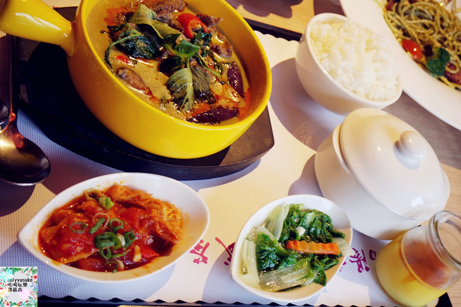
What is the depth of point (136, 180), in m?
0.427
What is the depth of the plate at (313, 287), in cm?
50.8
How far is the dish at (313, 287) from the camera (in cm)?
50.8
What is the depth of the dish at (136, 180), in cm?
44.3
